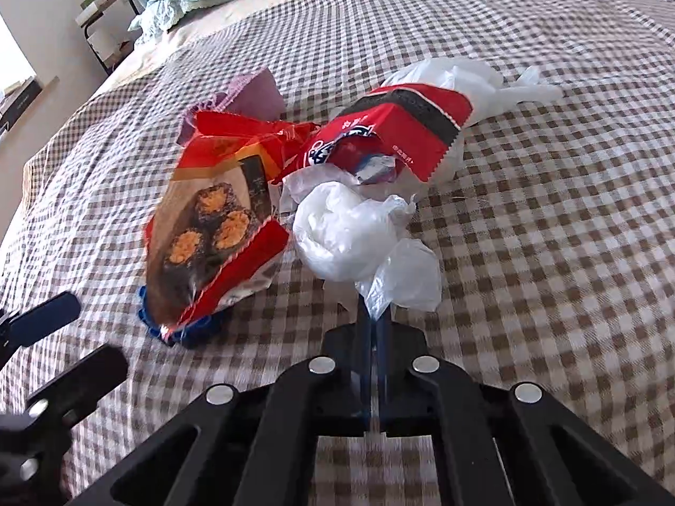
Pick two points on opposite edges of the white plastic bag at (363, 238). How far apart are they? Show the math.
True size ≈ 6.1 cm
Edges: (306, 196), (440, 296)
Size in pixels = √((440 - 306)² + (296 - 196)²) = 167 px
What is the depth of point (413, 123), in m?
0.135
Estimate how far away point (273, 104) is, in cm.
22.4
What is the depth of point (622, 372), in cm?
9.2
